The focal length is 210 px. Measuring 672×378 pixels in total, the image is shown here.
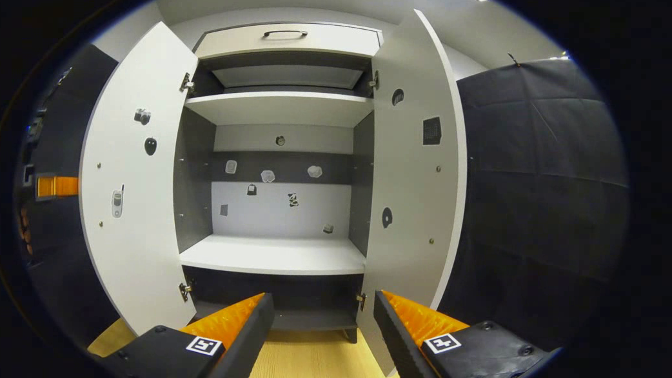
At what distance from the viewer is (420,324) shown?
0.283 ft

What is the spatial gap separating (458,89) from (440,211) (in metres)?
1.11

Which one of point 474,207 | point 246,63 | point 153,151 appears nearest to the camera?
point 153,151

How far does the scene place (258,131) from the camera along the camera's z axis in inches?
25.04

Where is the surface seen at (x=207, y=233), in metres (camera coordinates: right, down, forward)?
(-0.426, 0.163, 0.576)

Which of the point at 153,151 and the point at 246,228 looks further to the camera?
the point at 246,228

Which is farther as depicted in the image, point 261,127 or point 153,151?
point 261,127

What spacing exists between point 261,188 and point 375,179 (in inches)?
15.62

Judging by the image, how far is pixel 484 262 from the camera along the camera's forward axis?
2.368 feet

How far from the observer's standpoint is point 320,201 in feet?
2.25

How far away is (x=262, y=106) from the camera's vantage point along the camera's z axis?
0.48 m

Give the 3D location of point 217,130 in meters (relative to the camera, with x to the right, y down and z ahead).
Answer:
(-0.404, -0.239, 0.608)

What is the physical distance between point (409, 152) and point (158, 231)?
19.62 inches

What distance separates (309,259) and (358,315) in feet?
0.72

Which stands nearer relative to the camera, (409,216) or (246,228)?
(409,216)

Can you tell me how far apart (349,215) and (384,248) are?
0.35m

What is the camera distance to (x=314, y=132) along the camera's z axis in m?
0.67

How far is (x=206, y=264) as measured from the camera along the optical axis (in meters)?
0.38

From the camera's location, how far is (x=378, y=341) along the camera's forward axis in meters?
0.30

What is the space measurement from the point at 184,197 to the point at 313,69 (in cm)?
54.7

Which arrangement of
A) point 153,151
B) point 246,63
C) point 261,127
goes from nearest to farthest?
point 153,151 < point 246,63 < point 261,127

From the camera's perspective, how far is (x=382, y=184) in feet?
1.28

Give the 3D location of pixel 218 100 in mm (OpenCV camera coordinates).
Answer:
(-277, -250, 401)
